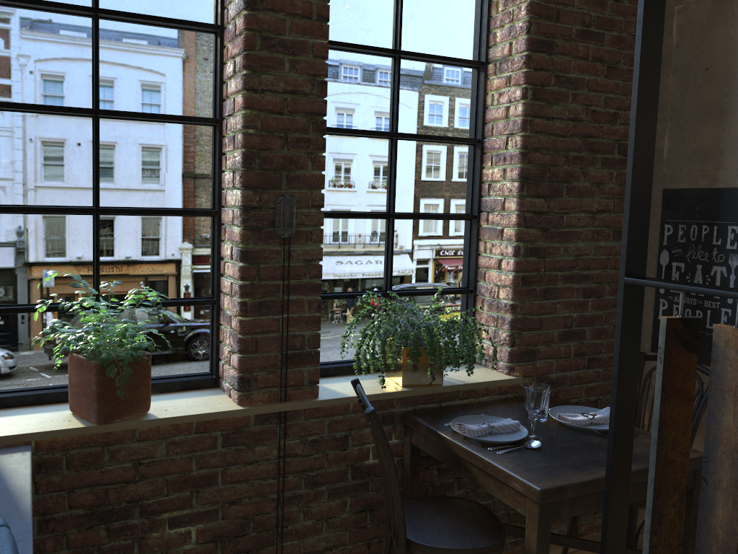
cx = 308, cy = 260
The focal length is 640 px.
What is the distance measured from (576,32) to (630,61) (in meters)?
0.35

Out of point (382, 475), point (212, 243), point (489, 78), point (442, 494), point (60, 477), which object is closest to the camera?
point (60, 477)

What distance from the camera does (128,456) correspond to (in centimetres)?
210

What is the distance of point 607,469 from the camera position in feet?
3.62

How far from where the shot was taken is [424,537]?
210 centimetres

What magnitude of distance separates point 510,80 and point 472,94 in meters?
0.20

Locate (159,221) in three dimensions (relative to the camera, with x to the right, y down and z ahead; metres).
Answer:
(-0.55, -0.14, 2.36)

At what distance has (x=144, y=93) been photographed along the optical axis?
2297mm

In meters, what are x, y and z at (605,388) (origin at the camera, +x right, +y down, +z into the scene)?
(1.39, 0.60, 2.98)

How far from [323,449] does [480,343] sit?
0.79 metres

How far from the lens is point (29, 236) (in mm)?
2187

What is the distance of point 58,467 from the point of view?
79.4 inches

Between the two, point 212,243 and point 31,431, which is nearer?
point 31,431

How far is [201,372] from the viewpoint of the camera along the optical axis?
248 centimetres

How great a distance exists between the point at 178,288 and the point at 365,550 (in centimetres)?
127

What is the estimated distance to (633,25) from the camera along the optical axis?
2836 mm

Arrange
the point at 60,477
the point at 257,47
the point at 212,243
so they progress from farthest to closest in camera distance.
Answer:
the point at 212,243 > the point at 257,47 > the point at 60,477

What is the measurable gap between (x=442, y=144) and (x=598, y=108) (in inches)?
27.7

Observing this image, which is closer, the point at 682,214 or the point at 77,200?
the point at 77,200

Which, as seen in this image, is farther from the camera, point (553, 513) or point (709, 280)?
point (709, 280)

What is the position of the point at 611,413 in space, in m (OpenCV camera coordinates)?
(0.52, 0.26, 1.09)

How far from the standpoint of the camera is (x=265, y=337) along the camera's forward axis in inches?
89.2

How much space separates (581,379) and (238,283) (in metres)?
1.70
